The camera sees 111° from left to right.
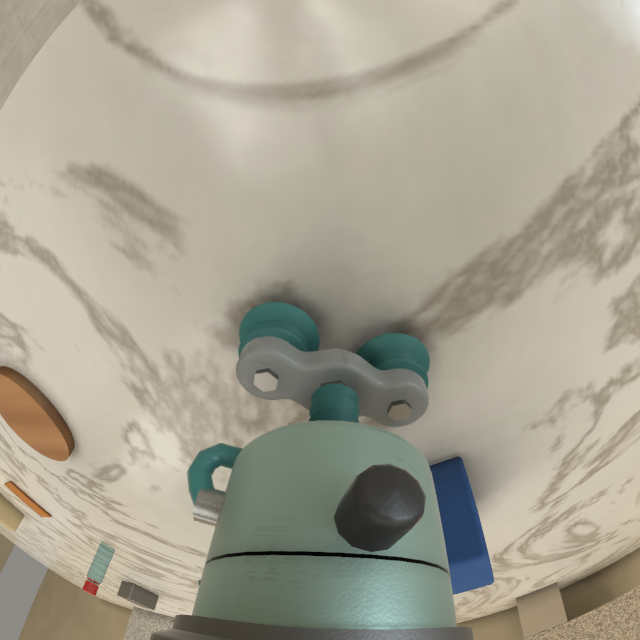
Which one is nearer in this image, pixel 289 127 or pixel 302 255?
pixel 289 127

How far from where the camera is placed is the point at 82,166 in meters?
0.108

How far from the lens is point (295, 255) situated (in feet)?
0.412

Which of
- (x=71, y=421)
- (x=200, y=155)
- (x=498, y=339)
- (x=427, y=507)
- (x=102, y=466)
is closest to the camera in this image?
(x=427, y=507)

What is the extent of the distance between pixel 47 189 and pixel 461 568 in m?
0.279

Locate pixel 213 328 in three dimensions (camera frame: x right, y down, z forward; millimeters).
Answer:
(-48, 4, 144)

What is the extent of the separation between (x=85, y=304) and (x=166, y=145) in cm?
9.4

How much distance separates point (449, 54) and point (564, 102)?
0.052 metres

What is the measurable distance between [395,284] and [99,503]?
37.3 cm

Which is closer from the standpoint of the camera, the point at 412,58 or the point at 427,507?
the point at 427,507

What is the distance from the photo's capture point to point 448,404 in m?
0.158

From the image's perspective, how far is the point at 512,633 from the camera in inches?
18.06

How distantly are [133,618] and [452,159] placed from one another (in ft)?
5.603

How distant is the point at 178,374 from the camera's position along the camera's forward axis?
0.159m

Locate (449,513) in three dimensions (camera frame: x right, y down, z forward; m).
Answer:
(0.071, 0.106, 0.149)

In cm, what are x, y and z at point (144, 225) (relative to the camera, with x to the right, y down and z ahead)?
(-7.4, -4.0, 12.1)

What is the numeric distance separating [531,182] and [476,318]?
0.063 metres

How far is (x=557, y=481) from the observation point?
0.654 ft

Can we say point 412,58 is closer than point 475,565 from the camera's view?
Yes

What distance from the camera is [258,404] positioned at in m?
0.165

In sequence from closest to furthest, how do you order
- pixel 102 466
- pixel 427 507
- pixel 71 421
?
1. pixel 427 507
2. pixel 71 421
3. pixel 102 466

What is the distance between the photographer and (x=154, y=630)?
0.743 m

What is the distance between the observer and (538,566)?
32.6cm
